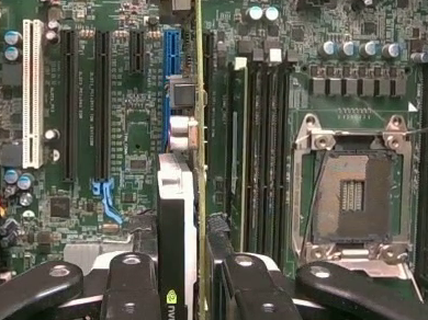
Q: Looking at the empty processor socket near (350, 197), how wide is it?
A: Something like 4.7 centimeters.
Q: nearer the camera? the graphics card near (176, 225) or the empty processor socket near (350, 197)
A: The graphics card is nearer the lens.
